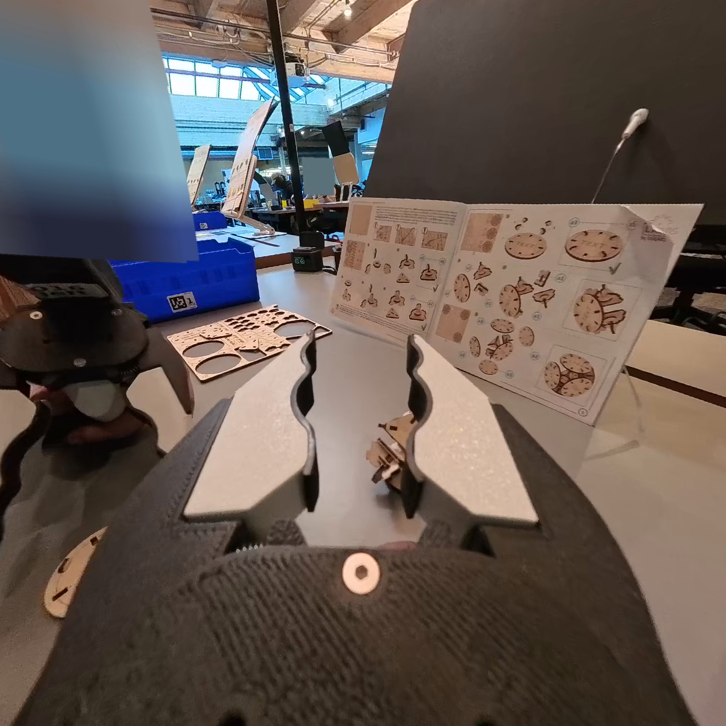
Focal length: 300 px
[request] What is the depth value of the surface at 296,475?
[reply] I'd say 6.9 cm.
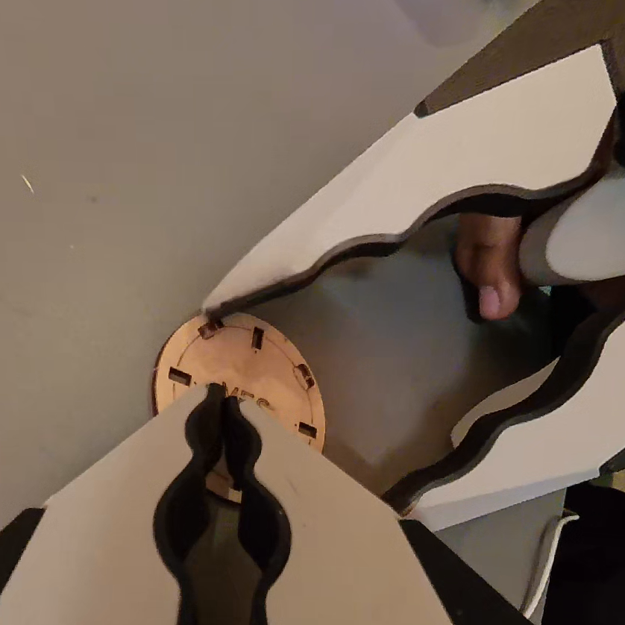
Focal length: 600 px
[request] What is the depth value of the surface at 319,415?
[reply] I'd say 17.1 cm.
